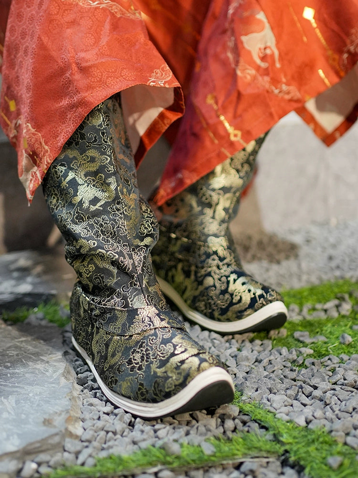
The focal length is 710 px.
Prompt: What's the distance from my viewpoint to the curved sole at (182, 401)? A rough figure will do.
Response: 35 inches

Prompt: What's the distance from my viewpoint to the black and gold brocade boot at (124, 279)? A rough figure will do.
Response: 39 inches

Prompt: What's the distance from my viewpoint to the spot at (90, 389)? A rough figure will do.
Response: 40 inches

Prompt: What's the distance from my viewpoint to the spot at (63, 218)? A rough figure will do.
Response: 39 inches

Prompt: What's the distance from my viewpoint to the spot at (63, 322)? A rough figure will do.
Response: 49 inches

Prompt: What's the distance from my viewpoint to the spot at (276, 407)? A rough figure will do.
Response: 38 inches

